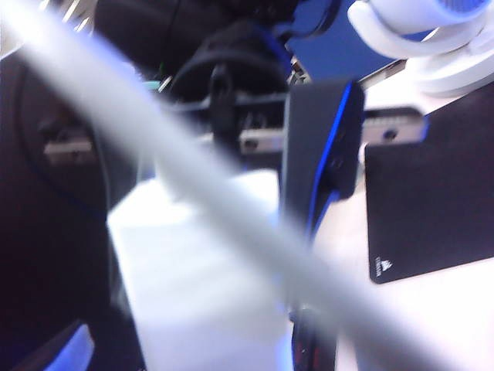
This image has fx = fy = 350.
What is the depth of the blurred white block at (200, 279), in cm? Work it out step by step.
Physical size: about 3.3 cm
Edges: (129, 299), (252, 266)
Apparent size = sqrt((252 - 129)^2 + (299 - 266)^2) = 127 px
Depth = focal length * physical size / apparent size = 350 * 3.3 / 127 = 9.1 cm
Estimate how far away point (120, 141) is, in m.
0.126
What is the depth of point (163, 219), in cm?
8.6
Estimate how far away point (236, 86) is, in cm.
15.5
